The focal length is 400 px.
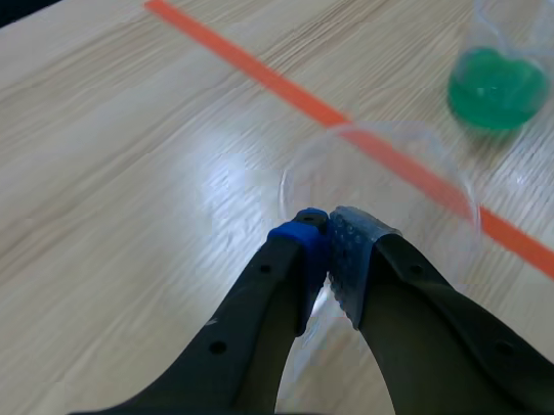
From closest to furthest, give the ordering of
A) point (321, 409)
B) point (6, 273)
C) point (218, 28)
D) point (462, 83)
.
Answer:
point (321, 409), point (6, 273), point (462, 83), point (218, 28)

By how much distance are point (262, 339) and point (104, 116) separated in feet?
1.018

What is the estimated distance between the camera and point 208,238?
0.273m

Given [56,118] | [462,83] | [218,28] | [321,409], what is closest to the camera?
[321,409]

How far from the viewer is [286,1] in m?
0.418

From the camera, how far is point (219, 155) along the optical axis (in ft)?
1.016

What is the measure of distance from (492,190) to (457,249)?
62 mm

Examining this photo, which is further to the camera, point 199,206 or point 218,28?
point 218,28

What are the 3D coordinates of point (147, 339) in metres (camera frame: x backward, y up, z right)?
(-0.237, -0.077, -0.075)

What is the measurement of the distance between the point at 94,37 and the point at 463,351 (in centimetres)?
42.1

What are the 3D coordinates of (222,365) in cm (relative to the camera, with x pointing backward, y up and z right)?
(-6.1, -2.4, -0.8)

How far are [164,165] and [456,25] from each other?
32.4cm

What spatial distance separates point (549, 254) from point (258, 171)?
213 millimetres

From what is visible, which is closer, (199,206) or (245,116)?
(199,206)

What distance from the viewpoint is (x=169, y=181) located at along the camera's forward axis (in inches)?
11.69

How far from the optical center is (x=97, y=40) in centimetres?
38.1

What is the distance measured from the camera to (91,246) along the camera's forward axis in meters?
0.269

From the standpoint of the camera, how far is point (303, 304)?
0.106 metres

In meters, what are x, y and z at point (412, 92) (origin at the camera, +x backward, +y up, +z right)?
(-0.348, 0.101, 0.119)

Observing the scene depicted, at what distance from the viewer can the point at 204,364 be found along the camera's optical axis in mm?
62

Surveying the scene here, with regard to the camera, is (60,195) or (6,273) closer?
(6,273)

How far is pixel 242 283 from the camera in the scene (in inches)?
3.29

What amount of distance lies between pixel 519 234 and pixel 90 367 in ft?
0.944
